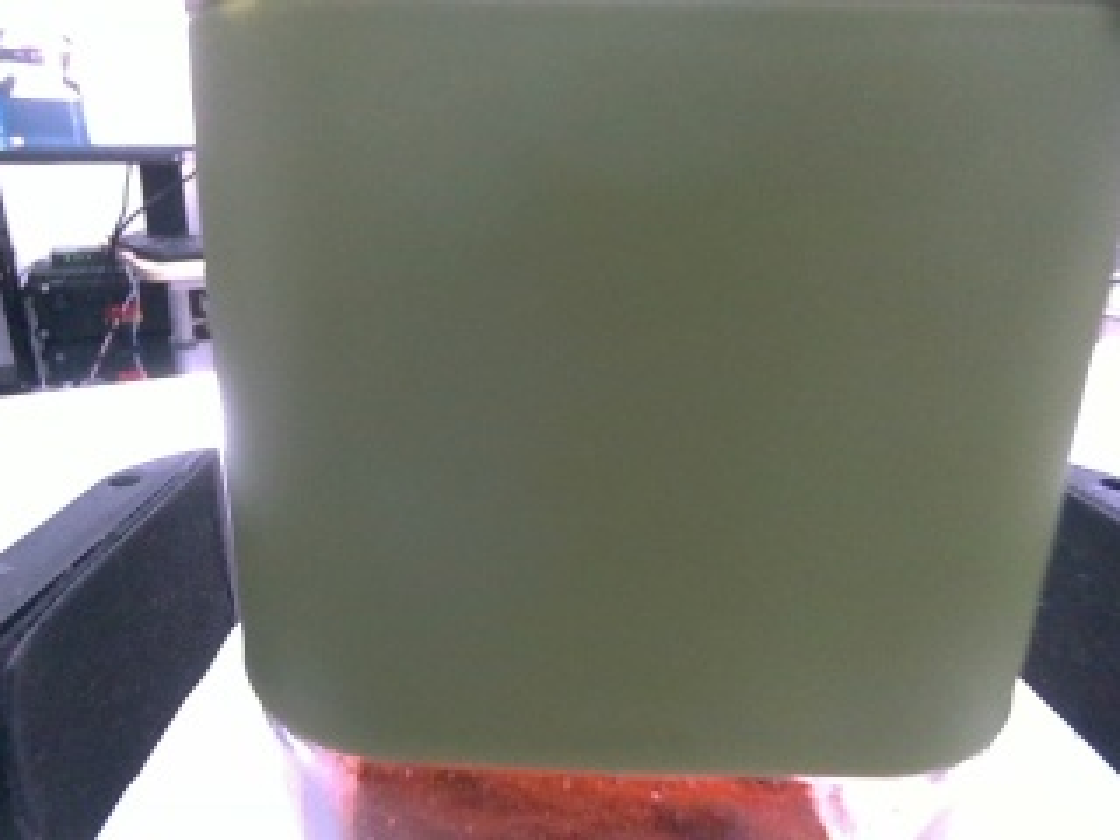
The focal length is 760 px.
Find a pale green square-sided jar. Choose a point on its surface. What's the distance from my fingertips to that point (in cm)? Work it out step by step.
Where the fingertips would meet: pixel (590, 471), depth ≈ 11.4 cm
Pale green square-sided jar: pixel (659, 383), depth ≈ 3.6 cm
Ahead = object depth − fingertip depth = 3.6 − 11.4 = -7.8 cm
Right of the fingertips ≈ -0.3 cm
Down from the fingertips ≈ -0.9 cm
Distance = √(ahead² + right² + down²) = √((-7.8)² + (-0.3)² + (-0.9)²) = 7.9 cm
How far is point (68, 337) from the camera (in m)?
2.437
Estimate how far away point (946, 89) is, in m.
0.032
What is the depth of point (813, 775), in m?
0.042
